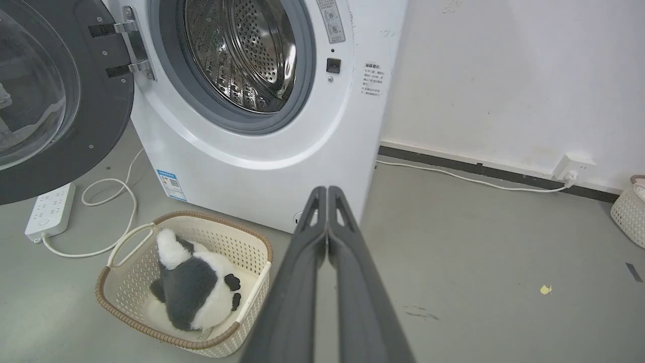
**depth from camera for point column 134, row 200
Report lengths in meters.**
It's roughly 0.797 meters from the lens.

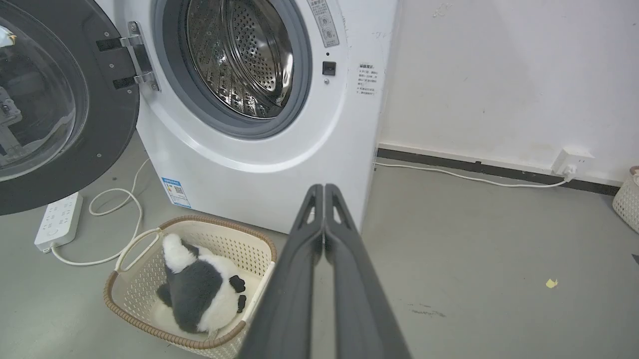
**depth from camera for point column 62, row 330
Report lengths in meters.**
It's roughly 0.510 meters from the lens.

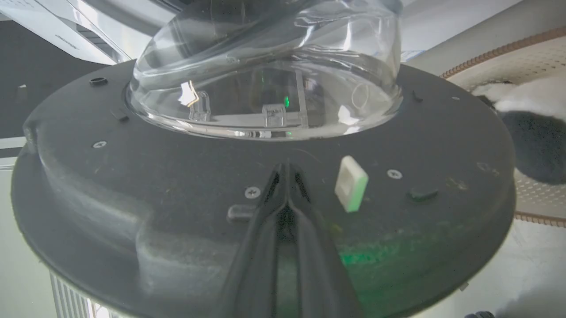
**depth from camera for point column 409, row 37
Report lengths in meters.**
It's roughly 0.460 meters from the lens.

